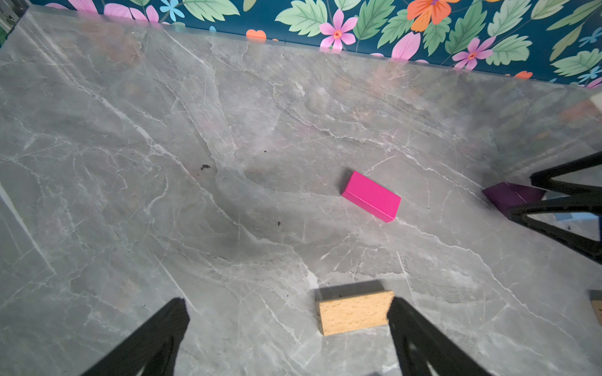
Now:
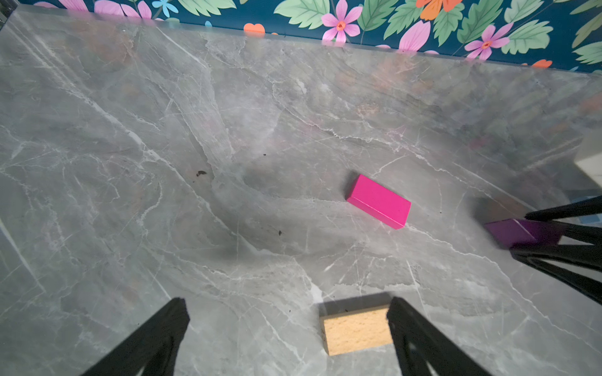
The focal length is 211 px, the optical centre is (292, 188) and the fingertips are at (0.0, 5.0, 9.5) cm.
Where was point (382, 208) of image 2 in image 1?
[374, 202]
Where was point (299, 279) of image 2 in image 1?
[297, 267]
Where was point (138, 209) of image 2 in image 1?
[145, 199]
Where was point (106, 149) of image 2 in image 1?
[114, 143]
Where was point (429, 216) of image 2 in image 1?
[417, 211]
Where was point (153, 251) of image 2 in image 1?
[159, 238]
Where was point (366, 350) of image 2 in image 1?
[358, 332]
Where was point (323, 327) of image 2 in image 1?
[318, 310]
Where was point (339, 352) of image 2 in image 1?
[333, 332]
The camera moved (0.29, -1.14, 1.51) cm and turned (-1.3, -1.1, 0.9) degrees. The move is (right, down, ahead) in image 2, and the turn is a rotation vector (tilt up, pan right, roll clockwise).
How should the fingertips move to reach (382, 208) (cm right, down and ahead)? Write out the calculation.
Same point in image 1: (374, 202)
Lens distortion: small
Corrected for the turn = (374, 202) rotated by (1.3, 1.1, -0.9) degrees = (379, 196)
Shift in y = 196 - 208 = -12 px
Pixels from centre = 196 - 188 = 8 px
Depth = (focal length * move down - pixels from centre * move ahead) / shift = (211 * (-1.14) - 8 * 1.51) / (-12) = (-240.54 - 12.08) / (-12) = -252.62 / (-12) = 21.1 cm
Right of the camera ≈ 9.0 cm
Down from the camera ≈ 1.8 cm
From the fingertips = (right, down, depth) - fingertips = (9.0, 1.8, 21.1) - (0.0, 5.0, 9.5) = (9.0, -3.2, 11.6) cm
Would the fingertips close on that exact spot? no
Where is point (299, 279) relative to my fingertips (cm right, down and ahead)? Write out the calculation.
Same point in image 1: (297, 267)
Lens distortion: small
Corrected for the turn = (297, 267) rotated by (1.3, 1.1, -0.9) degrees = (302, 262)
Shift in y = 262 - 279 = -17 px
Pixels from centre = 262 - 188 = 74 px
Depth = (focal length * move down - pixels from centre * move ahead) / shift = (211 * (-1.14) - 74 * 1.51) / (-17) = (-240.54 - 111.74) / (-17) = -352.28 / (-17) = 20.7 cm
Right of the camera ≈ 0.7 cm
Down from the camera ≈ 8.4 cm
From the fingertips = (right, down, depth) - fingertips = (0.7, 8.4, 20.7) - (0.0, 5.0, 9.5) = (0.7, 3.4, 11.2) cm
Would the fingertips close on that exact spot? no
